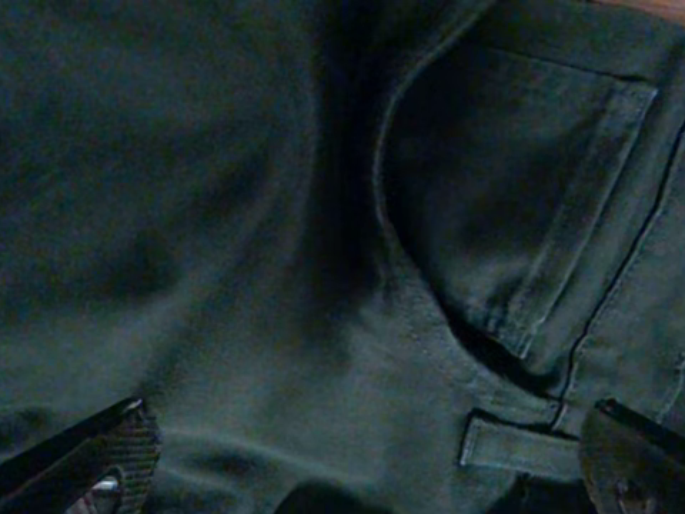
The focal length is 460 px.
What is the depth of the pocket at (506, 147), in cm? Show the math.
Physical size ≈ 7.0 cm
Opposite edges: (439, 298), (545, 62)
Size in pixels = √((545 − 439)² + (298 − 62)²) = 259 px
Distance from the camera = focal length × physical size / size in pixels = 460 × 7.0 / 259 = 12.4 cm
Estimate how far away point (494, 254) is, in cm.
12.9
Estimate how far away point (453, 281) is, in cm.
13.3
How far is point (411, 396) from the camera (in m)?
0.141
